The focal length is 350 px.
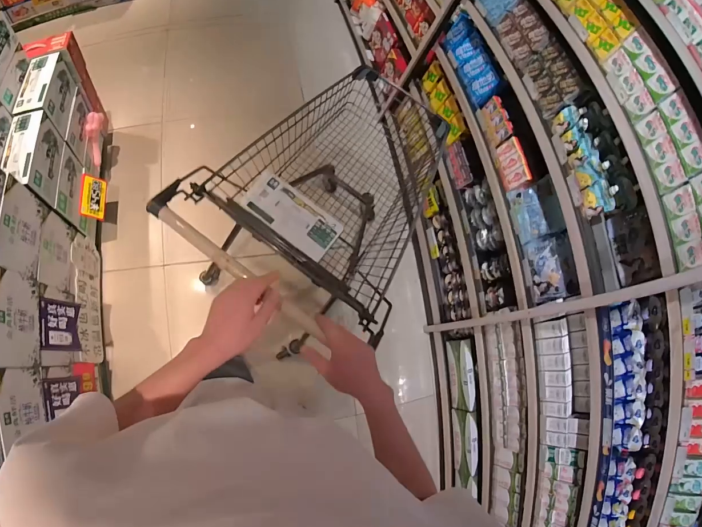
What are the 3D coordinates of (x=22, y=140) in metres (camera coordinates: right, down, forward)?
(-0.952, -0.379, 0.656)

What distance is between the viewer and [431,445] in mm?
1577

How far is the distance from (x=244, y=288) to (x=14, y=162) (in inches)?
33.88

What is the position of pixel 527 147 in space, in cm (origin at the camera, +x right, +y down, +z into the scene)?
(62.0, -38.1, 105.5)

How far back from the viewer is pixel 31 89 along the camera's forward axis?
672mm

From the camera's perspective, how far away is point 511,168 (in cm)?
113.2

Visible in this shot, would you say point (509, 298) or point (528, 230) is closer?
point (528, 230)

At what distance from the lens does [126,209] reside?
134.9 cm

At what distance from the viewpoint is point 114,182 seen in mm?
1350

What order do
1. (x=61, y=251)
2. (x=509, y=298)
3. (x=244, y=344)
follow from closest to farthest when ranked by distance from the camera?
(x=244, y=344)
(x=61, y=251)
(x=509, y=298)

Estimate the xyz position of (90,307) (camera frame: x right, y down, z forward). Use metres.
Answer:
(-1.000, 0.178, 1.090)

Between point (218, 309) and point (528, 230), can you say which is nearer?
point (218, 309)

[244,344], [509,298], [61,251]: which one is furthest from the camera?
[509,298]

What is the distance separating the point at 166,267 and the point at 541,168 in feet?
4.982

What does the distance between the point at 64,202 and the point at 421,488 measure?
129.7 centimetres

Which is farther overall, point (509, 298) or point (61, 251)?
point (509, 298)

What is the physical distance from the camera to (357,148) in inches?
48.62

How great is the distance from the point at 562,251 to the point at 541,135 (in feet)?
1.153

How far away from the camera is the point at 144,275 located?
134.0 cm

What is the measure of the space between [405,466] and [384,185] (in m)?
0.954

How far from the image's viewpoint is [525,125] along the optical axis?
101.0 cm

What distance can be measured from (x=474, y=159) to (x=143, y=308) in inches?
59.78

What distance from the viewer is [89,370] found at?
959 millimetres
